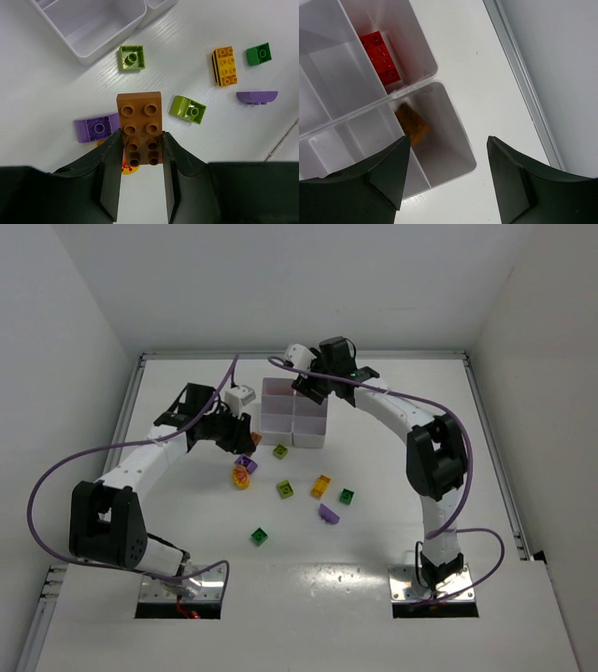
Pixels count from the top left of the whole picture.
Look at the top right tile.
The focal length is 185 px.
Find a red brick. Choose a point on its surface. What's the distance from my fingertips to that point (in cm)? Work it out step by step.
Where the fingertips would meet: at (448, 140), depth ≈ 14.9 cm
Red brick: at (381, 60), depth ≈ 22.2 cm
Ahead = object depth - fingertip depth = 22.2 - 14.9 = 7.3 cm
Right of the fingertips ≈ -8.3 cm
Down from the fingertips ≈ -8.6 cm
Straight-line distance = √(ahead² + right² + down²) = √(7.3² + (-8.3)² + (-8.6)²) = 14.0 cm
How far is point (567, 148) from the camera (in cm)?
43.6
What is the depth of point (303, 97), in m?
0.22
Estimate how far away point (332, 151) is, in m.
0.24
